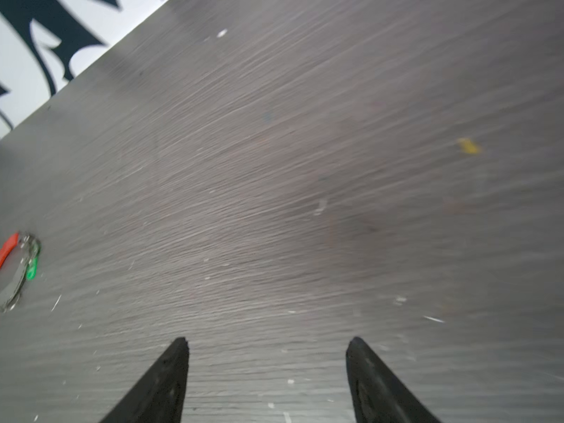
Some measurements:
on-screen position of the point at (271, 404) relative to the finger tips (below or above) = below
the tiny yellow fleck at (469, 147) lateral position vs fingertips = 0.121 metres right
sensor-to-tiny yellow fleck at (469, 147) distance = 0.140 metres
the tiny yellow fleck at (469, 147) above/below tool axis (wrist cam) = 0.058 metres up
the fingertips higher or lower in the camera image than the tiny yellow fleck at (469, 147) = lower
